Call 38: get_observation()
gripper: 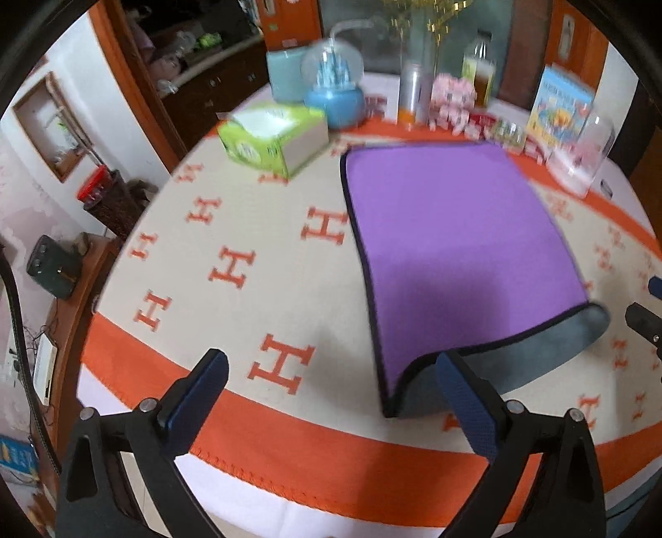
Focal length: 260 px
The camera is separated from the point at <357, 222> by 0.260 m.
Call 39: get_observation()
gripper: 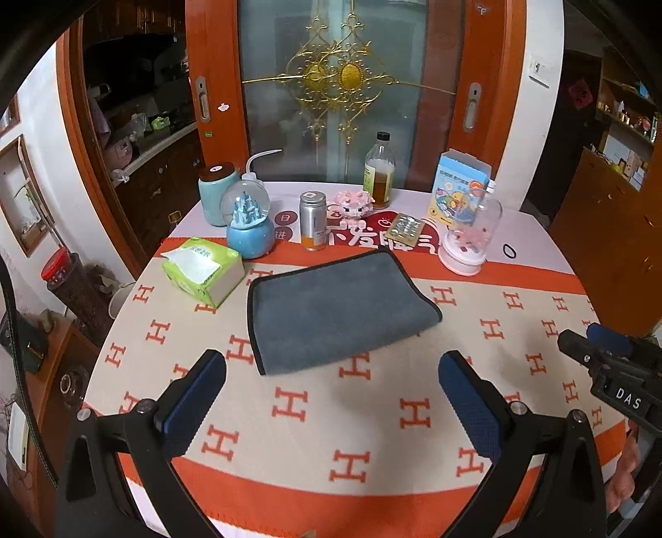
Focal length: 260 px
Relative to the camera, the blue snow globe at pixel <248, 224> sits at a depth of 0.459 m.
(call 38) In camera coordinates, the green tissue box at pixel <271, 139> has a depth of 0.263 m.
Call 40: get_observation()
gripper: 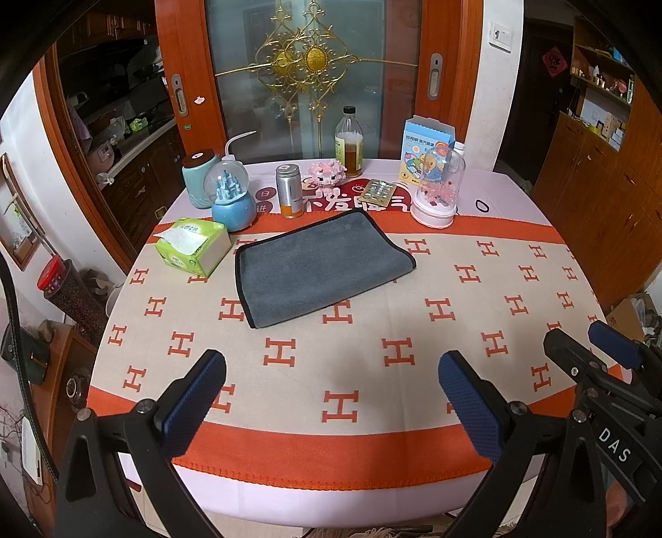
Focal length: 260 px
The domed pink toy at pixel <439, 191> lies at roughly 0.472 m from the camera.
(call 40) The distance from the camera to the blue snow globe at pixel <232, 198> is 0.481 m.
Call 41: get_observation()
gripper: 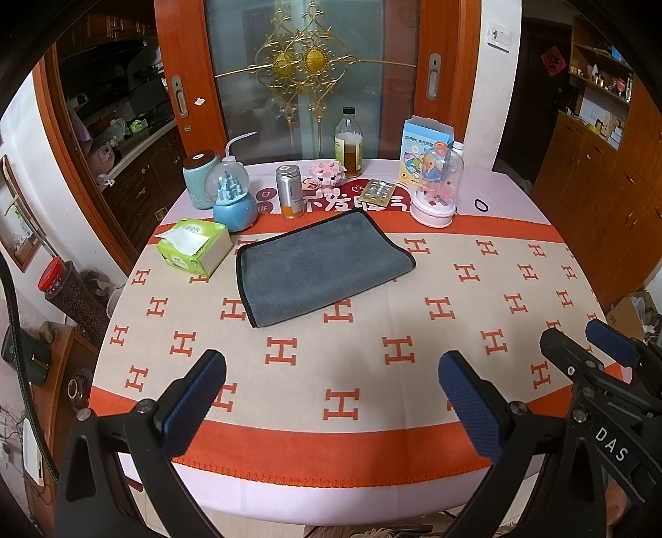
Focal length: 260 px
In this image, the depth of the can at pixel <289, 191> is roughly 0.501 m.
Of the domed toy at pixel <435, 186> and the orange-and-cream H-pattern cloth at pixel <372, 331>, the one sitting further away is the domed toy.
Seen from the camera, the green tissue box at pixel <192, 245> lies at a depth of 0.419 m.
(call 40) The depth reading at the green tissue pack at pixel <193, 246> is 0.414 m.
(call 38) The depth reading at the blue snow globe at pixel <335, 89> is 0.302 m.
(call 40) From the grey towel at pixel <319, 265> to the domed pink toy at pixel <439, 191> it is 0.295 m.
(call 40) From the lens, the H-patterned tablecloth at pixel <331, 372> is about 0.337 m away.
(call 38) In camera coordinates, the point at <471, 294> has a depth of 0.214 m.
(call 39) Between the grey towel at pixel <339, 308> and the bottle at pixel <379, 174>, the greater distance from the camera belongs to the bottle.
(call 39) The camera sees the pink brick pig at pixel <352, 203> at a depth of 0.532 m.
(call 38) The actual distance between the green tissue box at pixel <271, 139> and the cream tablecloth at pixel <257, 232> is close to 0.114 m.
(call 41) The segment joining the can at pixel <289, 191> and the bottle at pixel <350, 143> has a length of 0.227 m.
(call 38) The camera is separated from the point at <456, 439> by 0.163 m.
